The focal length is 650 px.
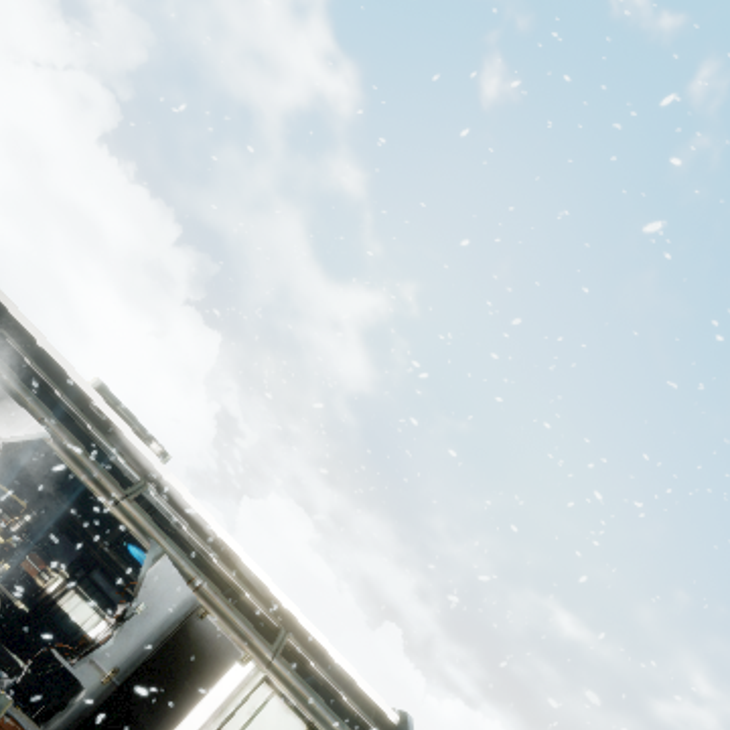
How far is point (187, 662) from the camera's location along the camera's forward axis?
9.38 meters

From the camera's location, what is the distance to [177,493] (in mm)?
12871

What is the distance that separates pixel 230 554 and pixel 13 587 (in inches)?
286

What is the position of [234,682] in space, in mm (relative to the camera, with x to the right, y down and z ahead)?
(-2044, 4955, 9535)

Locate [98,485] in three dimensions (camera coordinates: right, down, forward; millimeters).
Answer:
(-4244, 1969, 10076)

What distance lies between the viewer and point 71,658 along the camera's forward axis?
8.30 m

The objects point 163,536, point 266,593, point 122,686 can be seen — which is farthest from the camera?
point 266,593

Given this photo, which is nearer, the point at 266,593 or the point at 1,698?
the point at 1,698

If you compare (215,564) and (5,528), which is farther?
(5,528)

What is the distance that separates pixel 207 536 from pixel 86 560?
6168 millimetres

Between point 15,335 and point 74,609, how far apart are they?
7859 millimetres

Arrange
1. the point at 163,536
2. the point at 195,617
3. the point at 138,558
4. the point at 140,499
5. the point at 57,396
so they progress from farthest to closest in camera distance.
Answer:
the point at 138,558 > the point at 140,499 > the point at 57,396 > the point at 163,536 > the point at 195,617

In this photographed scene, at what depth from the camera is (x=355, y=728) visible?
46.9 ft

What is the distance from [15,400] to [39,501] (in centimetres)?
735

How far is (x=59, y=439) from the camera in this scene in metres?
10.2

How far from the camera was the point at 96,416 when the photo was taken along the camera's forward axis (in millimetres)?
12555

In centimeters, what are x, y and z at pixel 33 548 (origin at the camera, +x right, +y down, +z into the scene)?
(-795, 446, 1500)

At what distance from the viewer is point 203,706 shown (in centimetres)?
924

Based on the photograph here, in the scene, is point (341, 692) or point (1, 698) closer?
point (1, 698)

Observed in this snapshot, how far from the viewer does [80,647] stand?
8.50 m

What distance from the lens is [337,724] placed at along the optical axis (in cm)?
1032

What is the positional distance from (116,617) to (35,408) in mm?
3636

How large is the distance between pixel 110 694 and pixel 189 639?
1303mm
